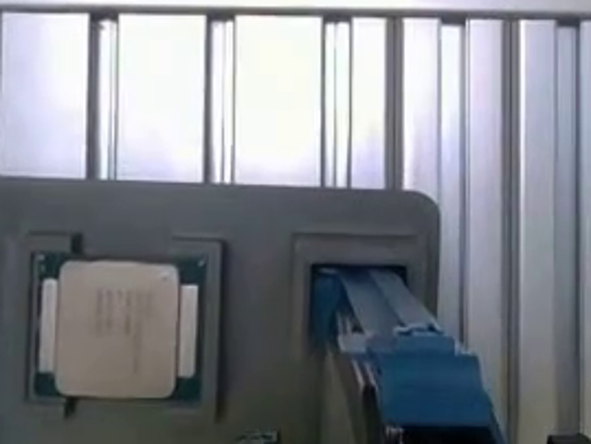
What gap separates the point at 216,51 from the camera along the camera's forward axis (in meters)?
0.292

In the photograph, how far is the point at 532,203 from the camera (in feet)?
0.956

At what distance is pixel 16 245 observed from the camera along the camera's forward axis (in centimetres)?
28.6

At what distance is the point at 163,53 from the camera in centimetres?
29.0

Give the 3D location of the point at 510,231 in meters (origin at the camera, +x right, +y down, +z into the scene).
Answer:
(0.073, 0.003, 0.292)

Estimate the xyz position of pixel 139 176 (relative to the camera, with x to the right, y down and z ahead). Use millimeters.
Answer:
(-52, -16, 292)

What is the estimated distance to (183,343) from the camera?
0.910 feet

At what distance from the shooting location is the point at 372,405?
144 mm

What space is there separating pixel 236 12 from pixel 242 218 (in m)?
0.070

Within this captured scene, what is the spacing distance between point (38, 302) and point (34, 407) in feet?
0.115

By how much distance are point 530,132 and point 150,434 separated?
159mm

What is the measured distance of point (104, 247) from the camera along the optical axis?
0.941 feet

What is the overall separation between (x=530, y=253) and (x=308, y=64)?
0.099 metres

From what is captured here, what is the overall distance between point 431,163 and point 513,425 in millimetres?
92

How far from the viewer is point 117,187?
288mm

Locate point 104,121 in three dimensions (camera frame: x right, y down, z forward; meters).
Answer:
(-0.064, -0.034, 0.293)

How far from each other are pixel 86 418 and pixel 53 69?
0.376 ft

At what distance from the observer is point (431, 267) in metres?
0.288
